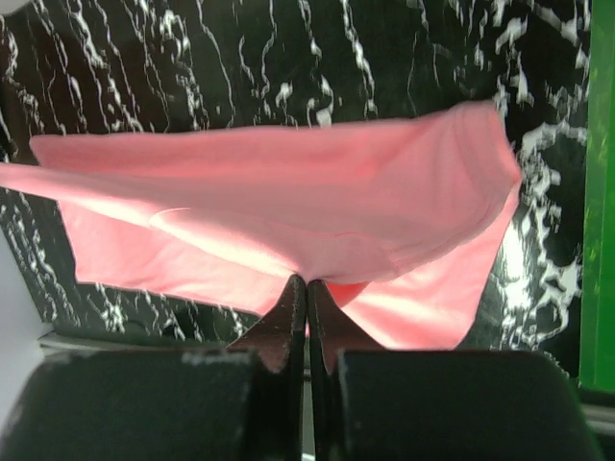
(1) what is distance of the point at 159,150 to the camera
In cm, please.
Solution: 42.2 cm
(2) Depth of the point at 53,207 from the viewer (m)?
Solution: 0.586 m
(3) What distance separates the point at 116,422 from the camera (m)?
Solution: 0.030 m
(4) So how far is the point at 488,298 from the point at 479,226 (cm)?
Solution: 7.4 cm
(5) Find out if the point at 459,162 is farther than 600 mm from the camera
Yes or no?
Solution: No
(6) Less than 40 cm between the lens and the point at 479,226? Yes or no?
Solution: Yes
